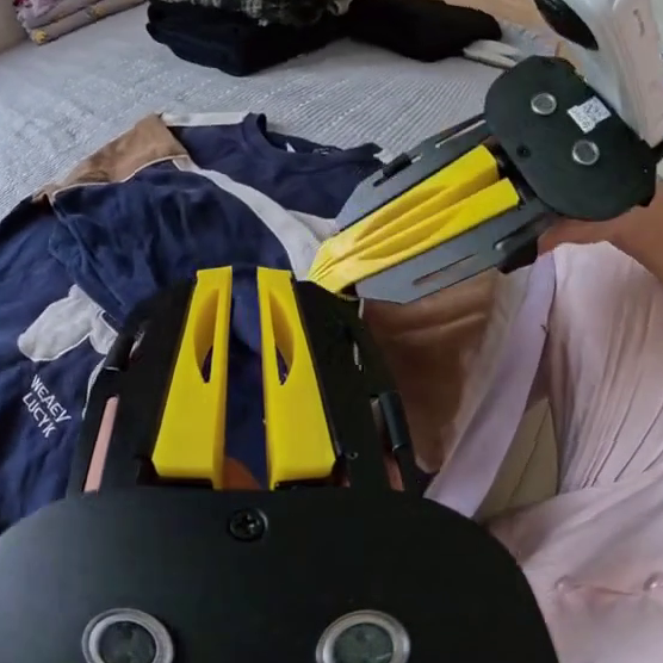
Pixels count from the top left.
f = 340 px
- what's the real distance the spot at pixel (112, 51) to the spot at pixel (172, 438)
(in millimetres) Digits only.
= 1046
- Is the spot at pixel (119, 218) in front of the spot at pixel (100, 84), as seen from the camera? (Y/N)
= Y
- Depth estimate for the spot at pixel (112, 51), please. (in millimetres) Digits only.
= 549
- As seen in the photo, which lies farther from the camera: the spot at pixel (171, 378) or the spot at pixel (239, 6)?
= spot at pixel (239, 6)
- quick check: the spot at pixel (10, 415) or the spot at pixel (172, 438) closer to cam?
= spot at pixel (172, 438)
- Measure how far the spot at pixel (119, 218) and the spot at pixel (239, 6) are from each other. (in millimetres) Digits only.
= 492
